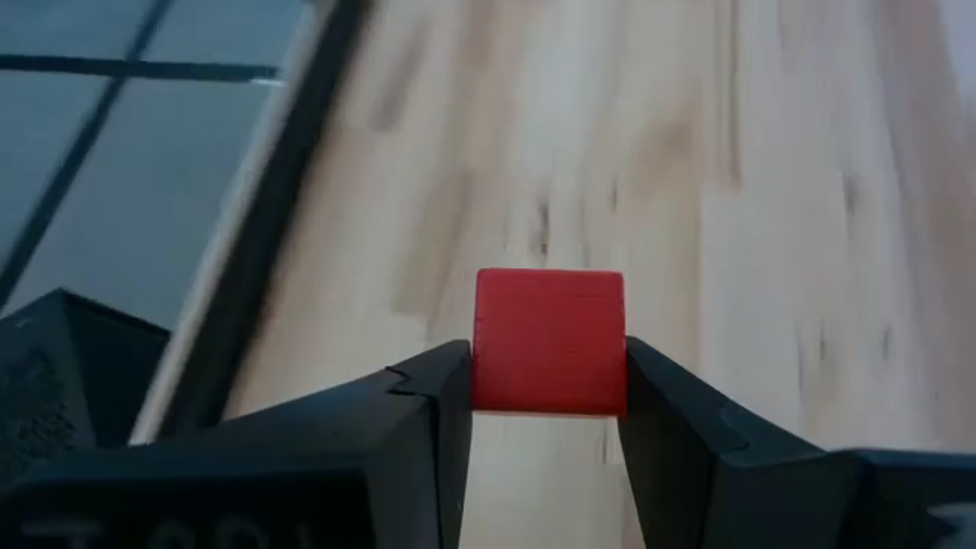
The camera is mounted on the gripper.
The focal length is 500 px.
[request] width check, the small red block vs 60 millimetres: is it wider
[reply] no
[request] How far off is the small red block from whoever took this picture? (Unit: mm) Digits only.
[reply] 99
